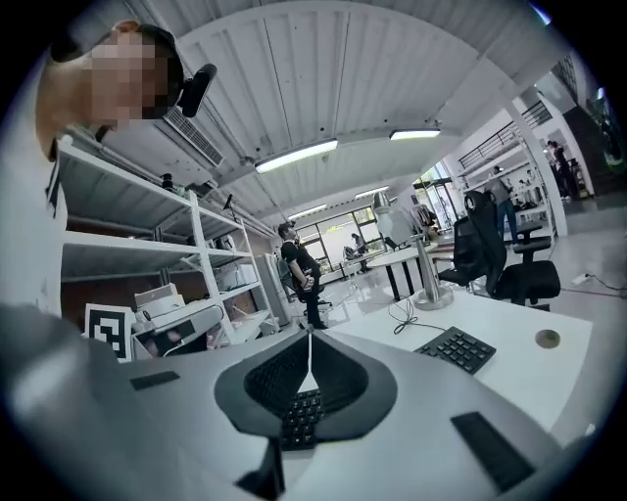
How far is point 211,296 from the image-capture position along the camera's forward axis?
98.0cm

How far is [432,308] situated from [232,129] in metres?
2.066

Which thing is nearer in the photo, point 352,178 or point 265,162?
point 265,162

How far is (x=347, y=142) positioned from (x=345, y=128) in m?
0.222

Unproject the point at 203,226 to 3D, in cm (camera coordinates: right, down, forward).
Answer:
(-121.2, -33.6, 143.1)

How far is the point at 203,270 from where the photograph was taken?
98.8 centimetres

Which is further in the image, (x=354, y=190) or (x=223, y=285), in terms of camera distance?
(x=354, y=190)

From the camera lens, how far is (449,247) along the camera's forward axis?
10.950 ft

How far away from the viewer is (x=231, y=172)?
199.3 centimetres

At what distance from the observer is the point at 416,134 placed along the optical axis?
68.12 inches

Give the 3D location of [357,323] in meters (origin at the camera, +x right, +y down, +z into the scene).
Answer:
(0.176, 0.260, 0.532)

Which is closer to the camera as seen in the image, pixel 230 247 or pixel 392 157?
pixel 230 247

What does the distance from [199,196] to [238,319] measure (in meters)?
1.856

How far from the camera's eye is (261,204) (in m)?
3.476

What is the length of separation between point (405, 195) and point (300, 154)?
13.478 feet

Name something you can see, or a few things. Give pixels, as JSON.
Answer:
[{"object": "office chair", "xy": [529, 280]}, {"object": "keyboard", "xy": [458, 347]}]

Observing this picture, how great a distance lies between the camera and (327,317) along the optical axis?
8.379 feet

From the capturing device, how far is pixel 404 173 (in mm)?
3602
